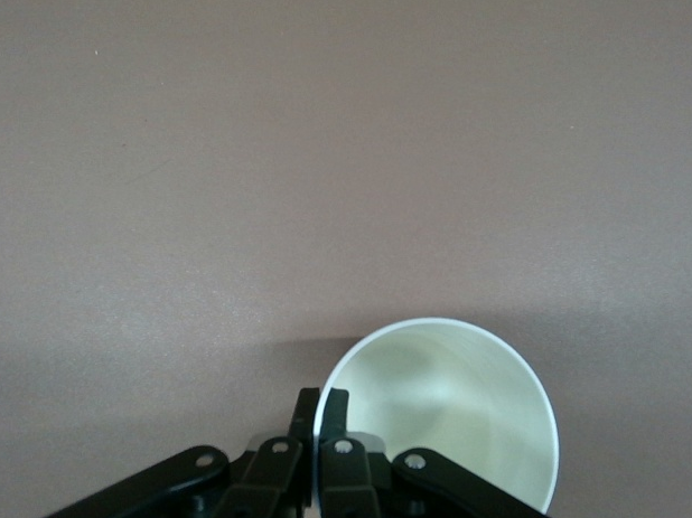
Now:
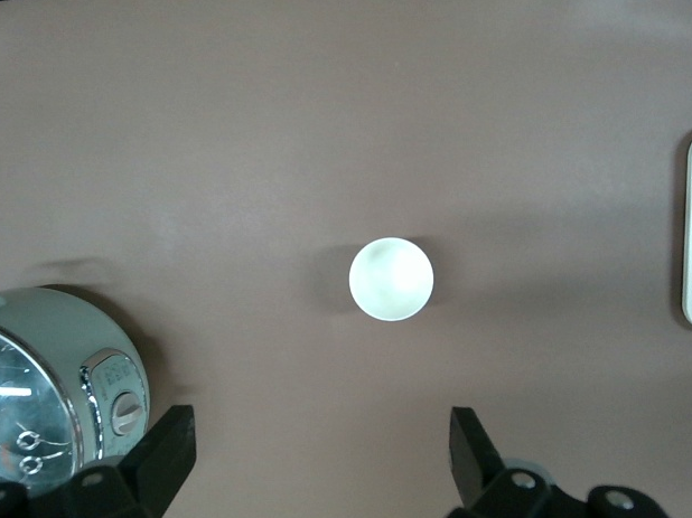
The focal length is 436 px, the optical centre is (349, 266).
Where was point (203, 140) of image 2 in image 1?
[8, 97]
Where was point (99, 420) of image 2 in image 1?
out of view
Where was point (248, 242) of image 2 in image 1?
[73, 318]
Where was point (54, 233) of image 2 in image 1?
out of view
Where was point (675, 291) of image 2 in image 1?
out of view
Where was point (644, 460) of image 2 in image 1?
out of view
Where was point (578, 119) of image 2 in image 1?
out of view
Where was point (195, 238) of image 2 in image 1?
out of view
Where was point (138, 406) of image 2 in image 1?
out of view
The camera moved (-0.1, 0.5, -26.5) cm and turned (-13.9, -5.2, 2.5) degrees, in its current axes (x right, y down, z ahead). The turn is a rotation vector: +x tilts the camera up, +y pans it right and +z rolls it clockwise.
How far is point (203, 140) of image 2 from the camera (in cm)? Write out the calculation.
Match in image 1: (8, 97)
Lens distortion: small
Without the rotation = (8, 97) rotated by (13.9, 5.2, -2.5) degrees = (21, -6)
Parallax in x = 21 - 203 = -182 px
Pixels from centre = 21 - 349 = -328 px
Depth = (focal length * move right - pixels from centre * move ahead) / parallax = (436 * (-0.1) - (-328) * (-26.5)) / (-182) = (-43.6 - 8692) / (-182) = -8735.6 / (-182) = 48.0 cm
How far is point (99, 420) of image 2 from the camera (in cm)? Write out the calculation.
Match in image 1: out of view, so can't triangulate
Depth: about 39.4 cm
